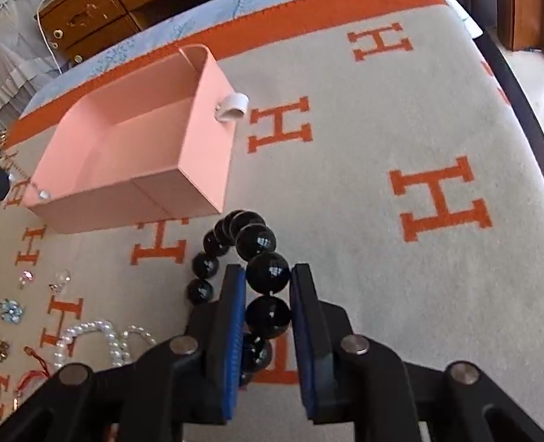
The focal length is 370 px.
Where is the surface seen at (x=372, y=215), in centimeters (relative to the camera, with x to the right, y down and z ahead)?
(5.3, -0.2, 18.5)

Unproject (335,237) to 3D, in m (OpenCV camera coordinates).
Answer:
(0.033, 0.009, 0.187)

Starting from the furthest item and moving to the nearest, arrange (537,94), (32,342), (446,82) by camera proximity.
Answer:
(537,94) → (32,342) → (446,82)

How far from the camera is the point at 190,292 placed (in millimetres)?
193

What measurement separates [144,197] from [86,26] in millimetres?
1088

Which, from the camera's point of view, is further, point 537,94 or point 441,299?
point 537,94

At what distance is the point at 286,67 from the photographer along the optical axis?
27.5 cm

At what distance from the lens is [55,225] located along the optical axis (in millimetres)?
269

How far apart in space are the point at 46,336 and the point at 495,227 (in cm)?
30.6

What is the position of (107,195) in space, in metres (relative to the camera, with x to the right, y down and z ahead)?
(-0.107, -0.015, 0.219)

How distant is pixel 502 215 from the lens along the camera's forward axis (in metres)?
0.154

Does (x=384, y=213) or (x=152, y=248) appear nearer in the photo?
(x=384, y=213)

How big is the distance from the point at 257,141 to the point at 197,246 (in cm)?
8.3

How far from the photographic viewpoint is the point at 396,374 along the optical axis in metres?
0.067

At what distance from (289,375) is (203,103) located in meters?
0.167

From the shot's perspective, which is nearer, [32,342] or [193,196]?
[193,196]

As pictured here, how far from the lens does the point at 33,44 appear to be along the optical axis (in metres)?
1.017

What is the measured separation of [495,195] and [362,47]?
0.528 ft

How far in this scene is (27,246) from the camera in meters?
0.300

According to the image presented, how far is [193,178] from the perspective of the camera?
19.8 centimetres

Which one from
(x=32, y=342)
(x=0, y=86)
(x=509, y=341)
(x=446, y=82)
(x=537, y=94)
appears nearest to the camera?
(x=509, y=341)

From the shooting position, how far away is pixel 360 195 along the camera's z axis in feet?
0.634

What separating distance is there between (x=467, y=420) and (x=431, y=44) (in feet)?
0.839
